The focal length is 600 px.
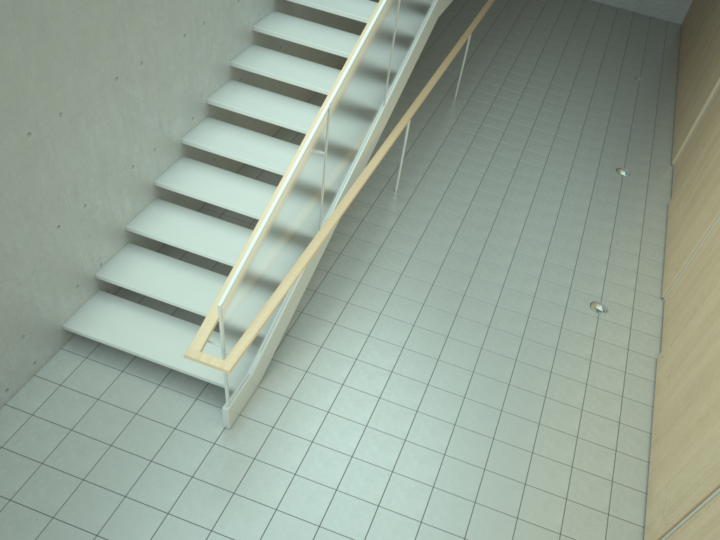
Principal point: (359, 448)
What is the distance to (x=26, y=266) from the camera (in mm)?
4102

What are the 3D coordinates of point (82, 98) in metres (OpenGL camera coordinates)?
(-1.88, 2.37, -4.05)

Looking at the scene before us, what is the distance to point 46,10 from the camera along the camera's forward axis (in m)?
3.54

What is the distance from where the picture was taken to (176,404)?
457 cm

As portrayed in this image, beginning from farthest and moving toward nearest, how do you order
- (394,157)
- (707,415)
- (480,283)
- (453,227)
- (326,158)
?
(394,157), (453,227), (480,283), (326,158), (707,415)

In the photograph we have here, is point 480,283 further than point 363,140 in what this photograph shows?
Yes

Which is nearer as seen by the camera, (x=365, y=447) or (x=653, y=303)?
(x=365, y=447)

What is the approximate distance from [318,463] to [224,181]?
277cm

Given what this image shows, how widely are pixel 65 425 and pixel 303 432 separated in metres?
1.72

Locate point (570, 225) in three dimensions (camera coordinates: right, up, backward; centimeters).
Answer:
(238, 252, -675)

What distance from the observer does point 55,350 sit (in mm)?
4699

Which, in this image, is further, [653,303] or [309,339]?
[653,303]

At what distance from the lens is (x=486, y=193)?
6933 mm

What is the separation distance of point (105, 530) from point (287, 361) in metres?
1.97

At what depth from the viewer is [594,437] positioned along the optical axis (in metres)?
4.90

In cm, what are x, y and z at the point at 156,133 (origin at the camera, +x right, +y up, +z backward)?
(-169, 262, -495)

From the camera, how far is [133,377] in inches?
184

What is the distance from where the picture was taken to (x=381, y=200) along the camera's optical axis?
21.6ft

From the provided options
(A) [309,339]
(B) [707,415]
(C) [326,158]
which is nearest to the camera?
(B) [707,415]

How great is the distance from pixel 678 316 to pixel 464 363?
2088 mm

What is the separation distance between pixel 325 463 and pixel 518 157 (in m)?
5.37

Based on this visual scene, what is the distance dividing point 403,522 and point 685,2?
41.4ft

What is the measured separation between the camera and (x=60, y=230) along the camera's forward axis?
14.1 ft
